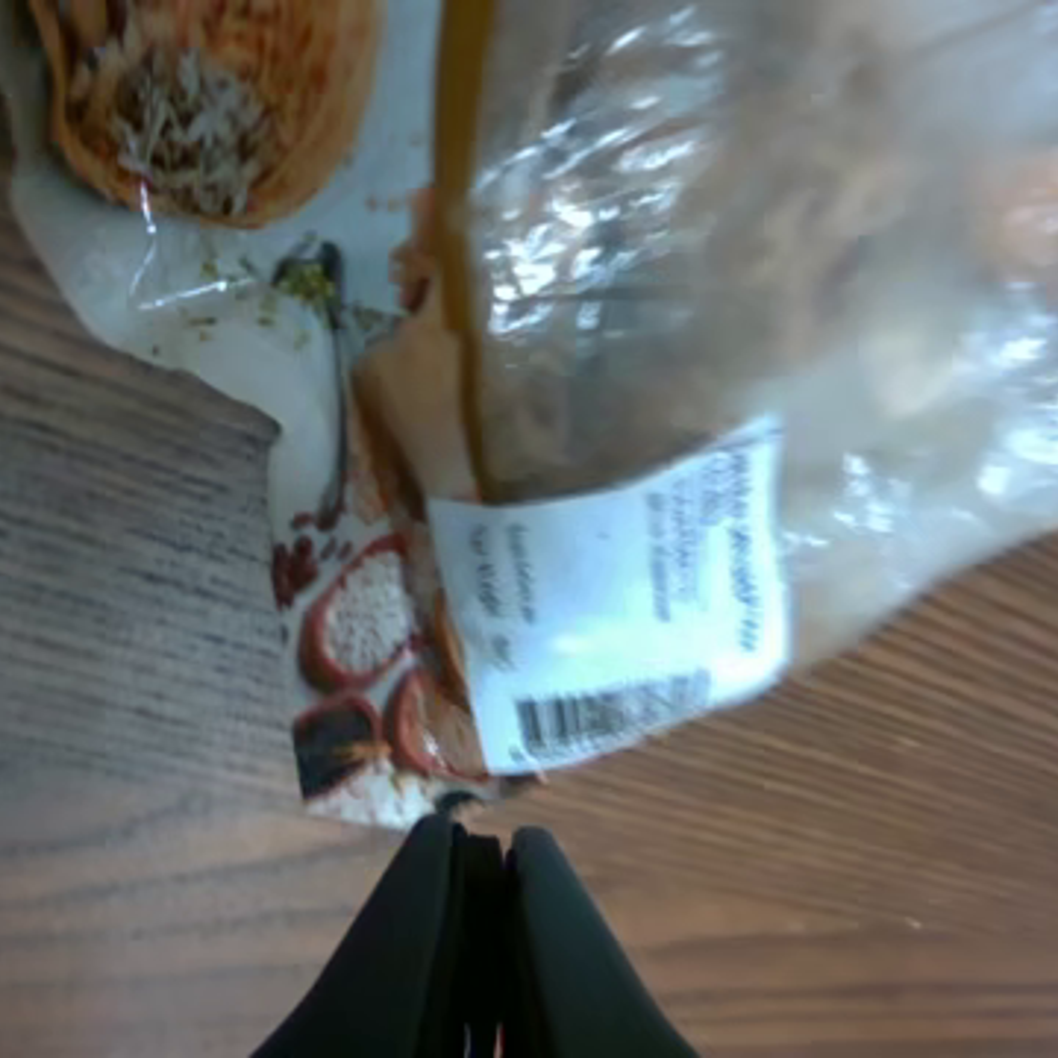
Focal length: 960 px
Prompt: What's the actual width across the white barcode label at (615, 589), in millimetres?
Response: about 37 millimetres

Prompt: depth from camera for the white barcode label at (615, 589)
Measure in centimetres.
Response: about 10.6 centimetres

